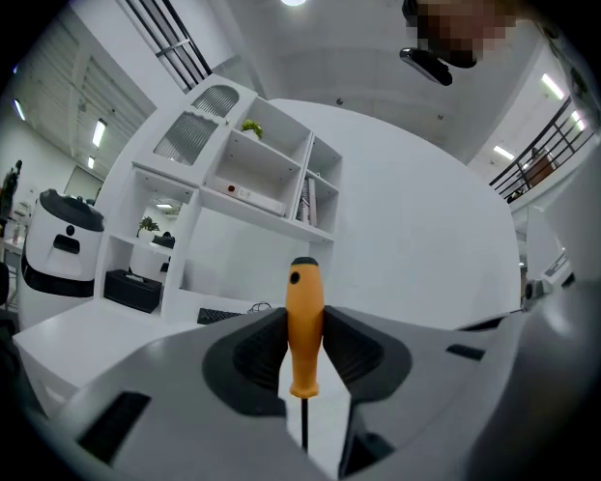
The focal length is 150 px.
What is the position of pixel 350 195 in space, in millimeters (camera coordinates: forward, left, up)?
(1133, -409, 371)

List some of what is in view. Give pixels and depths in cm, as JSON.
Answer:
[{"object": "screwdriver", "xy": [305, 324], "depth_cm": 9.9}]

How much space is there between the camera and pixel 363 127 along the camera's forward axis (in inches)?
52.47

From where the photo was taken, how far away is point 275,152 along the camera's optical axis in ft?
2.12

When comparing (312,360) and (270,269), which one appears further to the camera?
(270,269)

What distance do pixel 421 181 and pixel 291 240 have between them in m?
1.29

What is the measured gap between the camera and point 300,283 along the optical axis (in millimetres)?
106

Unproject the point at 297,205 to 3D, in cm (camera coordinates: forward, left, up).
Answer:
(68.4, 1.6, 16.9)

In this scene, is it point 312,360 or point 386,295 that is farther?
point 386,295

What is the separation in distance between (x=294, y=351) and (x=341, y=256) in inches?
37.91

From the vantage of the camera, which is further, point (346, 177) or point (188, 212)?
point (346, 177)

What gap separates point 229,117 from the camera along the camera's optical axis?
504 mm

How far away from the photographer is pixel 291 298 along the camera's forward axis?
0.344 ft

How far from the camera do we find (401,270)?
896 mm

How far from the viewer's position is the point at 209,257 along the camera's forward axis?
1.20 meters

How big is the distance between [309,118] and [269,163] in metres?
1.42

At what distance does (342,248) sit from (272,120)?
97.0cm

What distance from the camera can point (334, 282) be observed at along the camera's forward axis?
0.97 metres
